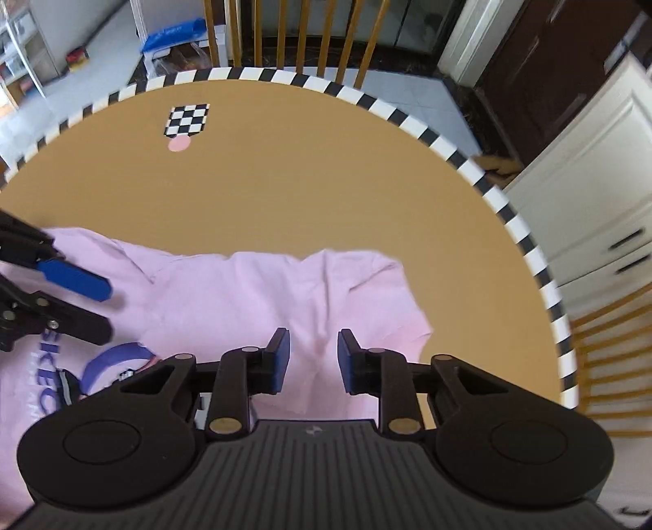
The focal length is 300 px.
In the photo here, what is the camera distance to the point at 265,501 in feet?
0.126

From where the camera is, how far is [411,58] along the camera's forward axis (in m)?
1.620

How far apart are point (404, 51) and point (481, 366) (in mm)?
2153

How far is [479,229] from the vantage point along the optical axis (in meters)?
0.278

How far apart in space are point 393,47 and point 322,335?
6.996 ft

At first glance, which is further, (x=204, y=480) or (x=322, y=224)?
(x=322, y=224)

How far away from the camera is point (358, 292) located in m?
0.233

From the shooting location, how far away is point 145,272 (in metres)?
0.218

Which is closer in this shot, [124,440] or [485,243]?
[124,440]

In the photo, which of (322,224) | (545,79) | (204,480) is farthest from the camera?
(545,79)

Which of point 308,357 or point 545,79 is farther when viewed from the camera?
point 545,79

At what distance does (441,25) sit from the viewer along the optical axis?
1.364 meters

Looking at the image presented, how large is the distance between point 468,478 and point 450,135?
66.69 inches

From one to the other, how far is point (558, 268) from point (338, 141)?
0.951m

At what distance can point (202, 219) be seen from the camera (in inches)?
9.63

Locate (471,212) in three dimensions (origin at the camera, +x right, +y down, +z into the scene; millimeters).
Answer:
(158, -61, 283)

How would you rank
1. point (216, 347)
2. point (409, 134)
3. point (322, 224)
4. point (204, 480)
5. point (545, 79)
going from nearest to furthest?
point (204, 480) < point (216, 347) < point (322, 224) < point (409, 134) < point (545, 79)

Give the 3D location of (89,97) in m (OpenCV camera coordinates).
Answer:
(-1.367, -1.051, 1.240)

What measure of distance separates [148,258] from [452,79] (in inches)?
84.62

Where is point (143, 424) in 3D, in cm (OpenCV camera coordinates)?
(-3.7, 3.2, 5.2)

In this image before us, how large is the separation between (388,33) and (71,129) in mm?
1980

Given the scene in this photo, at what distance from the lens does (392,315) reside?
23.0 centimetres

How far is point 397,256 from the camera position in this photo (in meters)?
0.255
